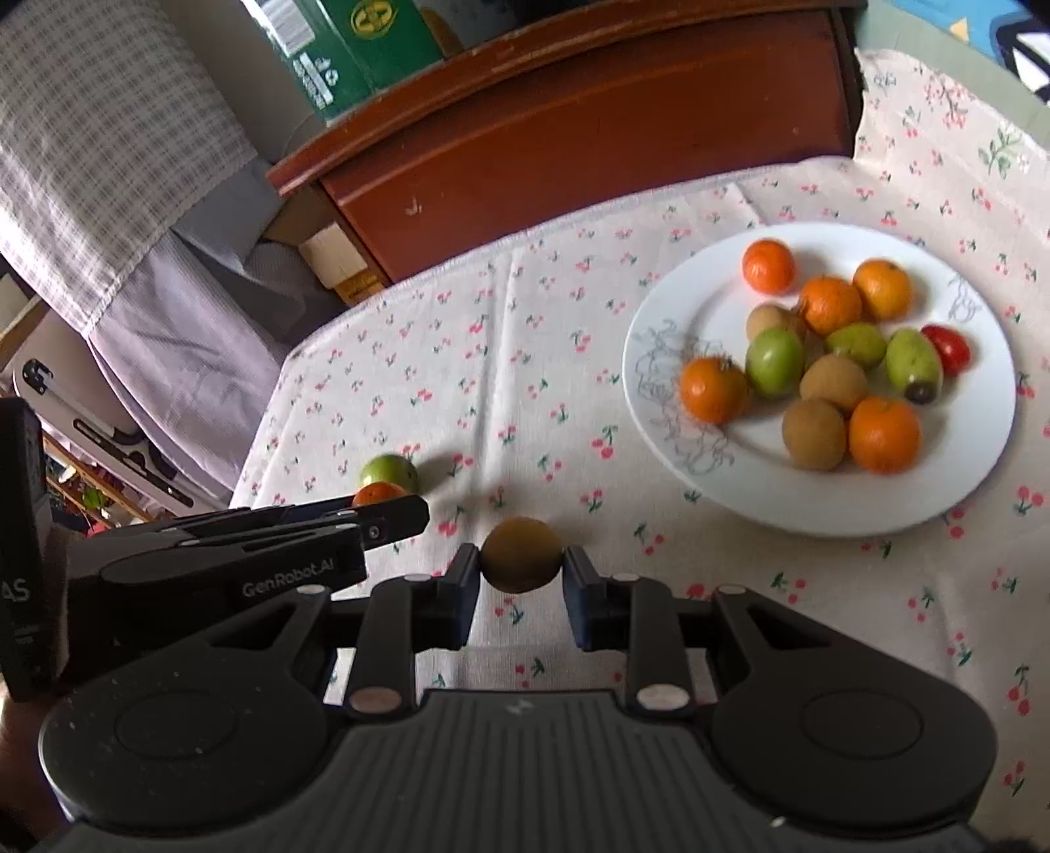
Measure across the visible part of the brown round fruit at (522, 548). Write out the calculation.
Actual size ~ 2.2 cm
Opposite edges: (522, 518), (522, 593)
Size in pixels = 593 - 518 = 75 px
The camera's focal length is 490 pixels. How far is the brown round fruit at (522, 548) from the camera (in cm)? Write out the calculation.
Depth = focal length * actual size / size in pixels = 490 * 2.2 / 75 = 14.4 cm
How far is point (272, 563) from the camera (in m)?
0.108
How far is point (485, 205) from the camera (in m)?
0.361
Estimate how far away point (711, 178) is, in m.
0.323
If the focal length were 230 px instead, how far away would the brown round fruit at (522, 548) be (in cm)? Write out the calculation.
Depth = focal length * actual size / size in pixels = 230 * 2.2 / 75 = 6.7 cm
